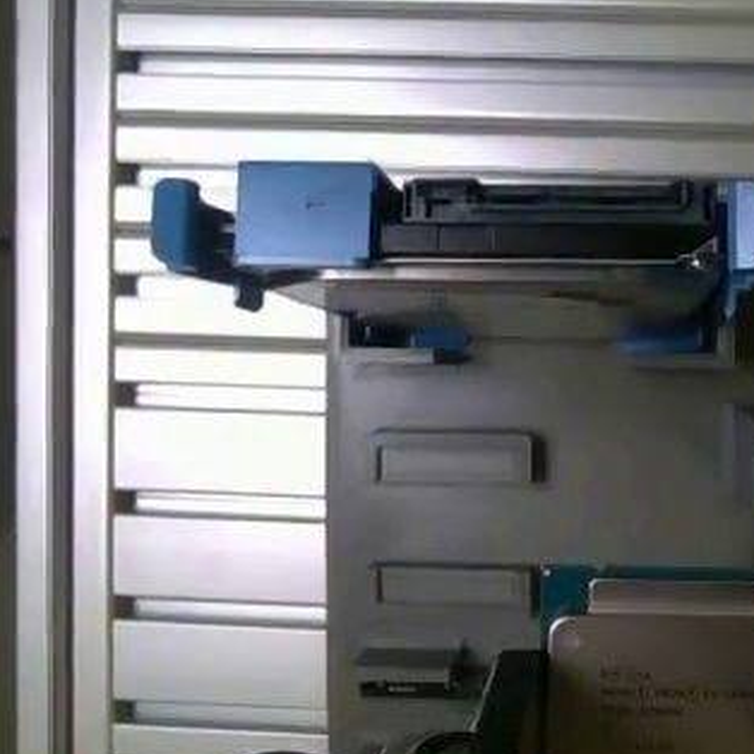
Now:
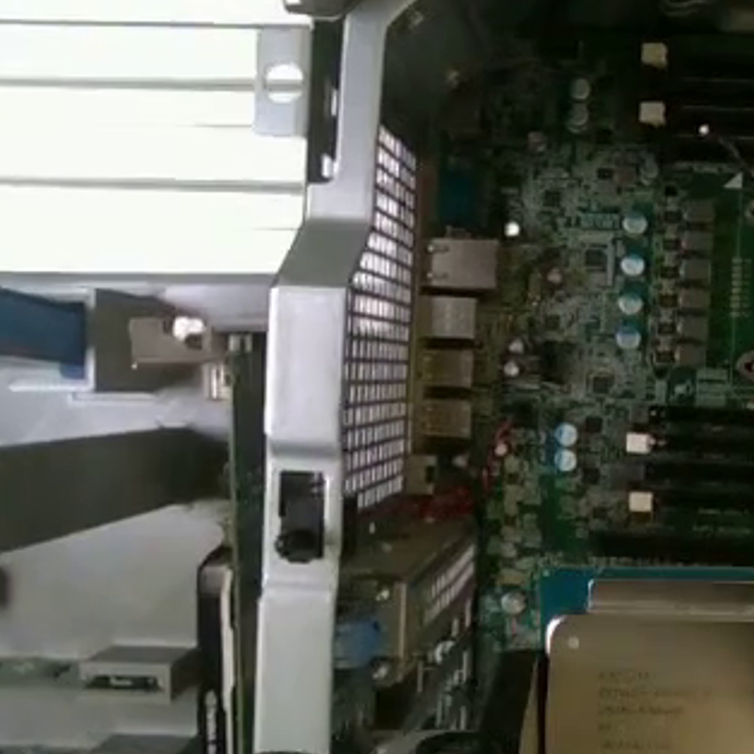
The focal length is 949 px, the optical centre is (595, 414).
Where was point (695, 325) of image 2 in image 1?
out of view
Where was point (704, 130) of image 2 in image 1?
out of view
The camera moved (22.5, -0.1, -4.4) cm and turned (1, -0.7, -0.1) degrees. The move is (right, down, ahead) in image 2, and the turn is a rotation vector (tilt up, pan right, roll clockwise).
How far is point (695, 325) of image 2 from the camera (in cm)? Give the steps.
Same point in image 1: out of view, so can't triangulate
Depth ≈ 34.5 cm
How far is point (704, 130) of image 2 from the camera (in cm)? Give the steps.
Same point in image 1: out of view, so can't triangulate
Depth ≈ 34.5 cm
